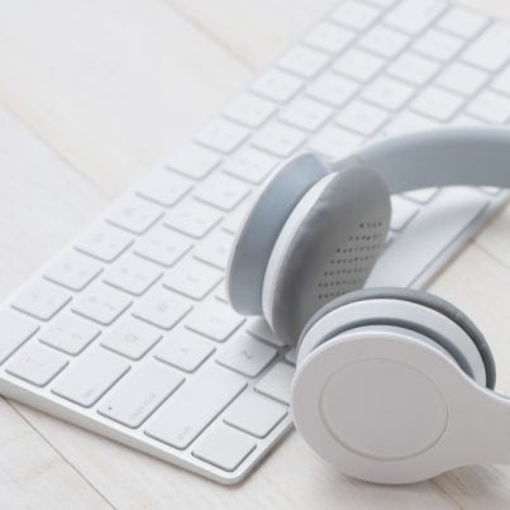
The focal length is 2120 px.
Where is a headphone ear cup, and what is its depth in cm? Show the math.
Position in the image: (411, 320)
Opposite edges: (318, 310), (487, 343)
Span in pixels = √((487 - 318)² + (343 - 310)²) = 172 px
Real span ≈ 5.9 cm
Depth = focal length · real span / span in pixels = 2120 · 5.9 / 172 = 72.7 cm
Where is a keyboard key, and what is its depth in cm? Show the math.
Position in the image: (195, 405)
Opposite edges: (157, 439), (234, 372)
Span in pixels = √((234 - 157)² + (439 - 372)²) = 102 px
Real span ≈ 3.8 cm
Depth = focal length · real span / span in pixels = 2120 · 3.8 / 102 = 79.0 cm
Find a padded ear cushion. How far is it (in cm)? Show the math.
Position in the image: (416, 300)
Opposite edges: (328, 303), (485, 338)
Span in pixels = √((485 - 328)² + (338 - 303)²) = 161 px
Real span ≈ 5.5 cm
Depth = focal length · real span / span in pixels = 2120 · 5.5 / 161 = 72.4 cm
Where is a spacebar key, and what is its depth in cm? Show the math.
Position in the image: (428, 237)
Opposite edges: (367, 286), (477, 191)
Span in pixels = √((477 - 367)² + (286 - 191)²) = 145 px
Real span ≈ 5.9 cm
Depth = focal length · real span / span in pixels = 2120 · 5.9 / 145 = 86.3 cm
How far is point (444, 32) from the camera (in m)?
0.969
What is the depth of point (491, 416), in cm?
73.0
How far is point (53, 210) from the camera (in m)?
0.881
